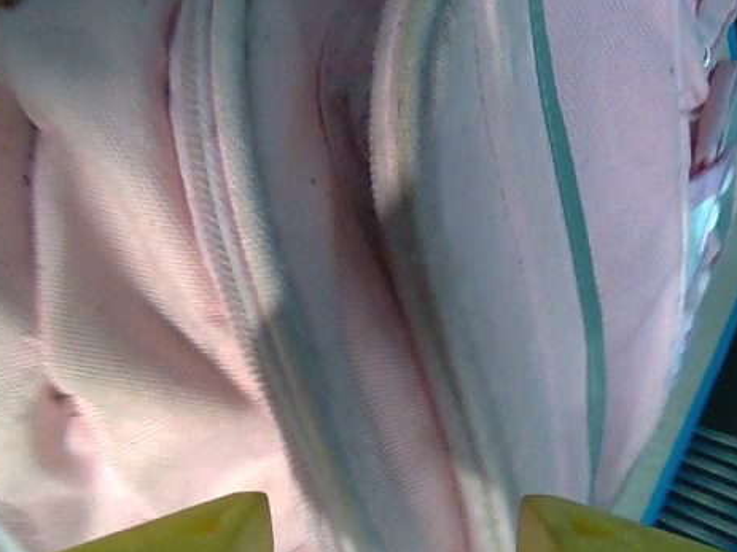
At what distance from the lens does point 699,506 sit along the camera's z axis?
2.164ft

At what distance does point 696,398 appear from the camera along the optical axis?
27.32 inches

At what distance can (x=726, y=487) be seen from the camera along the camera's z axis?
65.5cm

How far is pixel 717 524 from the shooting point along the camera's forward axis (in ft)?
2.103

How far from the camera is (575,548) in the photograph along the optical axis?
70mm

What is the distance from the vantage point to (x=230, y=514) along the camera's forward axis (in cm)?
8.1

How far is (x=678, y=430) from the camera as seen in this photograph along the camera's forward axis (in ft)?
2.108
